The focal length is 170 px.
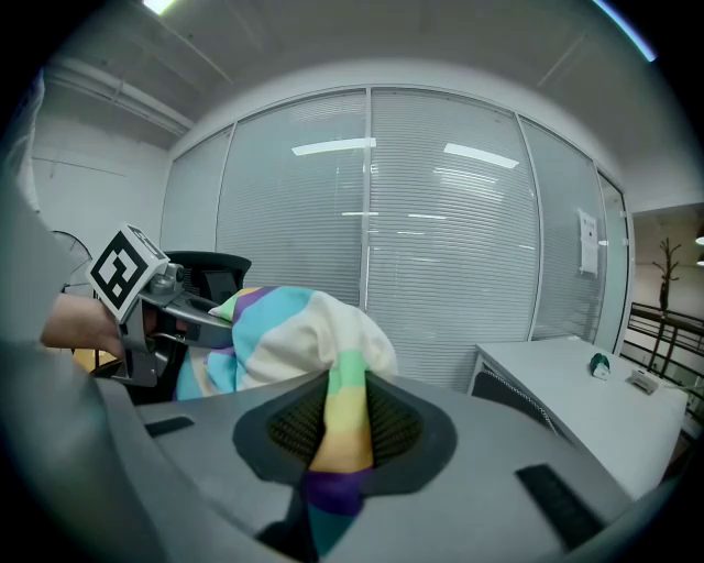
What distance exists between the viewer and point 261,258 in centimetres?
94.9

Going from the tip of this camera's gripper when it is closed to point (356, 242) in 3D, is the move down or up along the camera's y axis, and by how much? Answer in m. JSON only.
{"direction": "up", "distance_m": 0.278}

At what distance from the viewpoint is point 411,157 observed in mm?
762

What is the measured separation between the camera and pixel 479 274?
0.769 metres

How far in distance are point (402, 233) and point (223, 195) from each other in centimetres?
126.4

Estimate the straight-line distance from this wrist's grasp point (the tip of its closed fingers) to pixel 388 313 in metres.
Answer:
0.788

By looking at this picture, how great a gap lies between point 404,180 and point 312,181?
51.0cm

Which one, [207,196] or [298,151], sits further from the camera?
[207,196]

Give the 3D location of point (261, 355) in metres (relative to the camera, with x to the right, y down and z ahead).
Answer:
(-0.063, 0.049, 0.103)

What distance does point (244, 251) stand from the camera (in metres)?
0.963

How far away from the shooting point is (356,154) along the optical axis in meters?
0.802

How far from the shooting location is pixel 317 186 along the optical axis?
85.5cm

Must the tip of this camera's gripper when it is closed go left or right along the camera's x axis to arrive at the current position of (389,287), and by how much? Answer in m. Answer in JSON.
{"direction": "right", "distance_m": 0.204}

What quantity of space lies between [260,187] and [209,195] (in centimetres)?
53.3

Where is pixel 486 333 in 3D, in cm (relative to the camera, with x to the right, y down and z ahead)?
(77.6, 27.9, 78.6)

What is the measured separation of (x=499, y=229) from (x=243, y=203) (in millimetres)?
1580

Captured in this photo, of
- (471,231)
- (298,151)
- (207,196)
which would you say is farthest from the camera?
(207,196)

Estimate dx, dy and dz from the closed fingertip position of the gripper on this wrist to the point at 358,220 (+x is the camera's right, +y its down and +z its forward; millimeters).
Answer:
(40, -395, 736)

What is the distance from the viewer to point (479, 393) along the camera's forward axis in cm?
48.0

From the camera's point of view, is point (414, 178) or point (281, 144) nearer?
point (414, 178)

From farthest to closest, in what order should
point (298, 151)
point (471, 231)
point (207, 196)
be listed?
point (207, 196)
point (298, 151)
point (471, 231)

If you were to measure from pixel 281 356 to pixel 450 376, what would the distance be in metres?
1.093

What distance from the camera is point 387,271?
84.3 centimetres

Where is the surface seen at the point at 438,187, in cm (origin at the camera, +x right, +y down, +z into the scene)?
(46.3, -52.5, 75.9)

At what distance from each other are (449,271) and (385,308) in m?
0.390

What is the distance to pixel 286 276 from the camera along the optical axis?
0.933 m

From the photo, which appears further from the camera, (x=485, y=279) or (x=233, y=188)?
(x=233, y=188)
